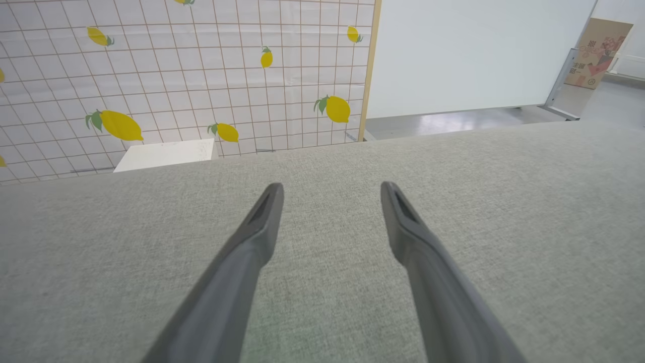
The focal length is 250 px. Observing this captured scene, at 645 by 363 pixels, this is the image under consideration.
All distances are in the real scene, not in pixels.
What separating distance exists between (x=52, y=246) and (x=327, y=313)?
16.9 centimetres

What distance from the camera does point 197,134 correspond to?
0.695 metres

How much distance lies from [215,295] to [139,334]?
0.256 feet

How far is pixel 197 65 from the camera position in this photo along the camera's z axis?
596mm

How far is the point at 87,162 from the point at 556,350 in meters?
0.935

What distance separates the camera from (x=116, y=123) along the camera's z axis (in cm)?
61.9

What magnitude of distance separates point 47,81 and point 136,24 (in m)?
0.250

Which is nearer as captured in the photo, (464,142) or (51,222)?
(51,222)

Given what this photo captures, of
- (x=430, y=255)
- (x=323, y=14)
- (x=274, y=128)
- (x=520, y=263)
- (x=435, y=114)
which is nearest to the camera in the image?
(x=430, y=255)

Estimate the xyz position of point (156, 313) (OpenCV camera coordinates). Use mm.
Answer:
(-75, 65, 109)

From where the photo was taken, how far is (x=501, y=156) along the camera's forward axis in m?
0.249

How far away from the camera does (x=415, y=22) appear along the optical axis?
2.789 feet

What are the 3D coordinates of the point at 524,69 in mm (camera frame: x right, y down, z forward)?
(955, -486, 1113)

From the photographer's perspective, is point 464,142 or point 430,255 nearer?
point 430,255

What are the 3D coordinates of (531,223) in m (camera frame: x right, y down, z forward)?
(0.145, 0.035, 0.163)

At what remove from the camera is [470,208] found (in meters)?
0.175

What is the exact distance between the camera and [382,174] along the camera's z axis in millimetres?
214

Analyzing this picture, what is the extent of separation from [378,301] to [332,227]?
52 millimetres

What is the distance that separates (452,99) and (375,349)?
121.2 cm

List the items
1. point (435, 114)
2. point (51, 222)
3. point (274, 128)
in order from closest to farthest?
point (51, 222), point (274, 128), point (435, 114)

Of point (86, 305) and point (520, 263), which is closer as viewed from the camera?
point (86, 305)

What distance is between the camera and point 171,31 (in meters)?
0.543

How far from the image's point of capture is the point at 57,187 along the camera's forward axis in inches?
7.64
